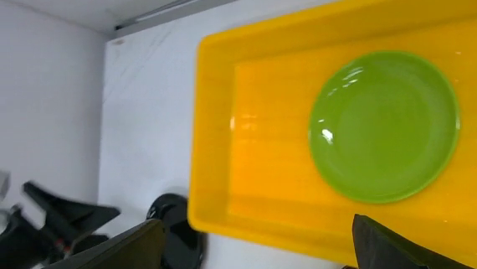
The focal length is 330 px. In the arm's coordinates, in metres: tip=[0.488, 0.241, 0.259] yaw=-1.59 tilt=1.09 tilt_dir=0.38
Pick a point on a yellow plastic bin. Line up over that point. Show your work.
Yellow plastic bin: pixel (259, 191)
Going straight down, the gripper lands at: (401, 213)
Error right in the image ≈ -0.179 m
Error up in the image ≈ 0.030 m
Image right, in the arm's axes = (cos(yaw), sin(yaw)) = (cos(-1.59), sin(-1.59)) = (-0.019, -1.000)
Image up, in the arm's axes = (-sin(yaw), cos(yaw)) = (1.000, -0.019)
Move = error right · image right + error up · image up = -0.179 · (-0.019, -1.000) + 0.030 · (1.000, -0.019) = (0.033, 0.178) m
Target = tip + move = (0.488, 0.241) + (0.033, 0.178) = (0.521, 0.419) m
Length of the move = √(0.033² + 0.178²) = 0.181 m
Lined up to begin with (within 0.02 m)? 0.181 ≥ 0.02, so no
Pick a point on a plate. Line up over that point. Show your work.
Plate: pixel (383, 126)
Going straight down, the gripper lands at: (401, 213)
Error right in the image ≈ -0.010 m
Error up in the image ≈ 0.087 m
Image right, in the arm's axes = (cos(yaw), sin(yaw)) = (cos(-1.59), sin(-1.59)) = (-0.019, -1.000)
Image up, in the arm's axes = (-sin(yaw), cos(yaw)) = (1.000, -0.019)
Move = error right · image right + error up · image up = -0.010 · (-0.019, -1.000) + 0.087 · (1.000, -0.019) = (0.087, 0.008) m
Target = tip + move = (0.488, 0.241) + (0.087, 0.008) = (0.575, 0.249) m
Length of the move = √(0.087² + 0.008²) = 0.087 m
Lined up to begin with (within 0.02 m)? 0.087 ≥ 0.02, so no
